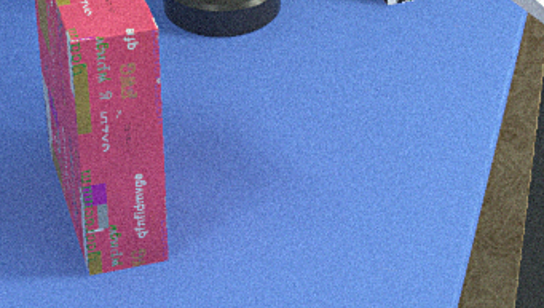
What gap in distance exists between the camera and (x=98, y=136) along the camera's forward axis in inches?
42.50

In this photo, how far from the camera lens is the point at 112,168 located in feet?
3.608

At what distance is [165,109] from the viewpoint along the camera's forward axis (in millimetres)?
1326

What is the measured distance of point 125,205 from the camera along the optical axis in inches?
44.19

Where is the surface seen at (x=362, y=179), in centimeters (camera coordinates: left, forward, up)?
(-7.3, 124.8, -2.0)

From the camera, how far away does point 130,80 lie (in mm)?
1060

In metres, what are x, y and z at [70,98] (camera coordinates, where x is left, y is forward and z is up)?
(0.141, 1.076, 0.039)

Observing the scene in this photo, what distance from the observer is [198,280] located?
3.771ft

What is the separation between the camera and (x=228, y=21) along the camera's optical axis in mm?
1403

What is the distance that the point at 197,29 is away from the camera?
4.636ft

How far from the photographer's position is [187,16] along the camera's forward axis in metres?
1.410

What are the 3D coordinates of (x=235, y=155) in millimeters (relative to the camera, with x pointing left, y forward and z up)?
(30, 1273, -1)
